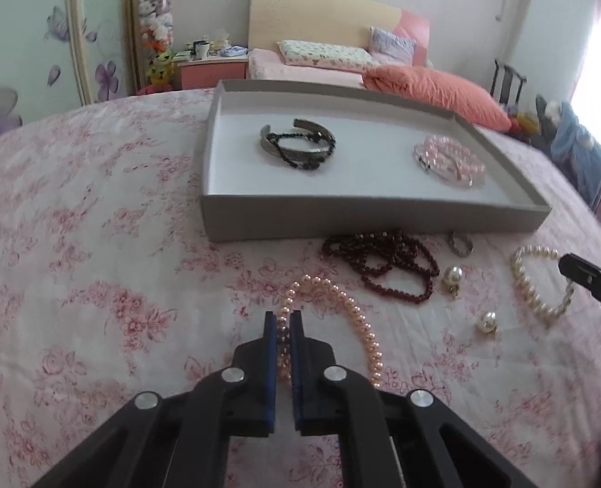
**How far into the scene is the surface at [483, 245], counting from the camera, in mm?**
197

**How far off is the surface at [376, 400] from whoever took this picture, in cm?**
6.3

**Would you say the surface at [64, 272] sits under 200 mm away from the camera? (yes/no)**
Yes.

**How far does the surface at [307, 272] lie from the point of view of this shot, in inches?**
6.1

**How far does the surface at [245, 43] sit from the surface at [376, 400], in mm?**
2301

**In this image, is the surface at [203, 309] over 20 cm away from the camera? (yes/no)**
No.

